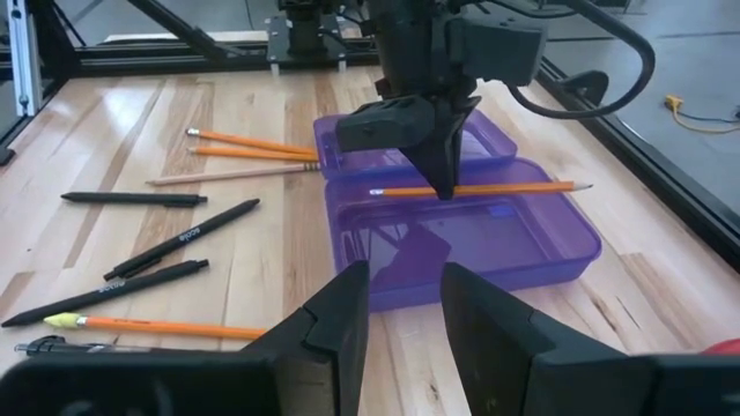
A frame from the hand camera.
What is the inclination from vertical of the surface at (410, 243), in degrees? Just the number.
90
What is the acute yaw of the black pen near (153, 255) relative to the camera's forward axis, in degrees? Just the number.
62
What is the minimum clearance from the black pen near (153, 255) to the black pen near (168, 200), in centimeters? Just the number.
5.5
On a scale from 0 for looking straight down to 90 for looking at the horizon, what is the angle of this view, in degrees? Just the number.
46
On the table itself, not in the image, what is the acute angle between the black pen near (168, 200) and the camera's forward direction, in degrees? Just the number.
89
